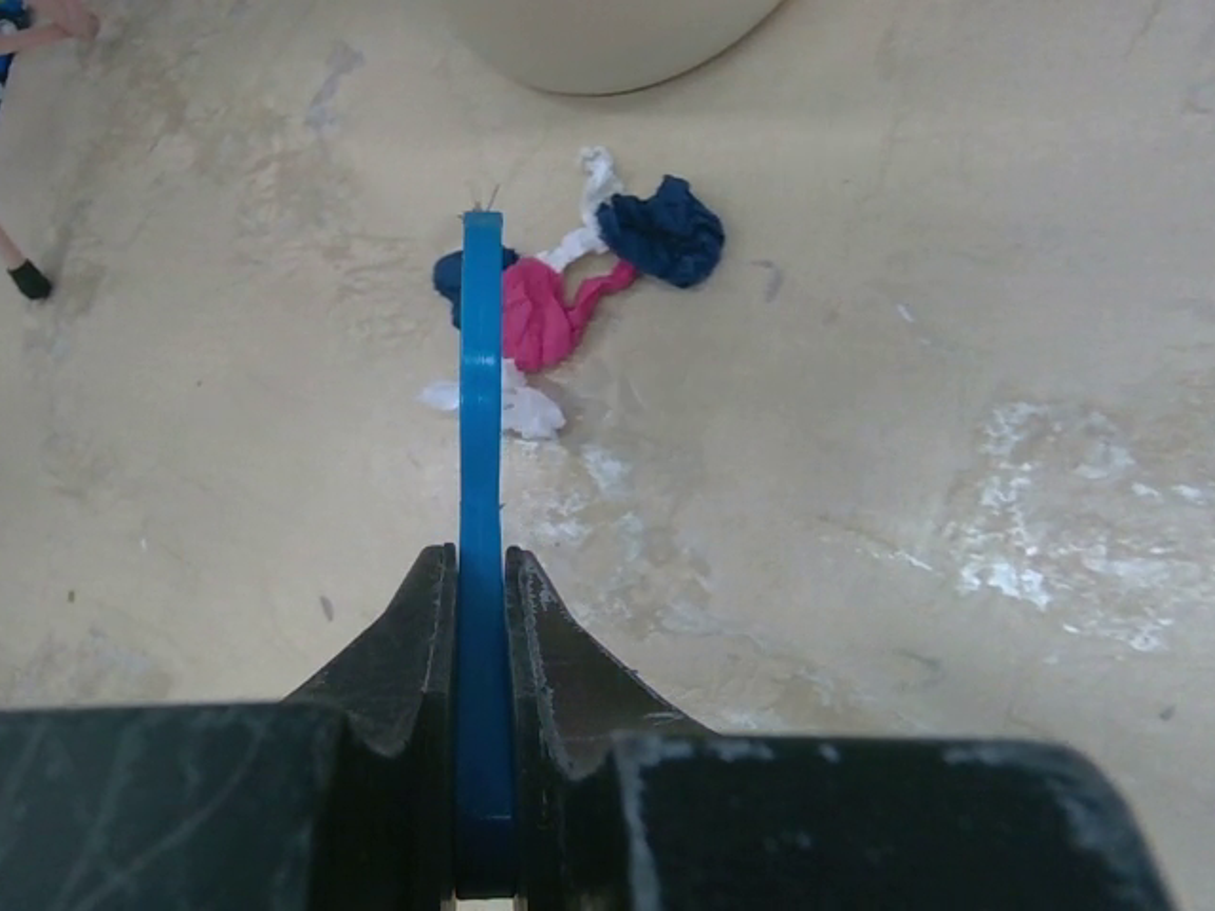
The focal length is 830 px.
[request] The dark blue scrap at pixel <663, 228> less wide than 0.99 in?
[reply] no
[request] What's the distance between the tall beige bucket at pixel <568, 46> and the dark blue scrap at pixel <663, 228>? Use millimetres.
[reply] 123 mm
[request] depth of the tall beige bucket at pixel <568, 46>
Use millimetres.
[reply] 412 mm
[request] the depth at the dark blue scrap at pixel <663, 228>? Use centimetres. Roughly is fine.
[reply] 36 cm
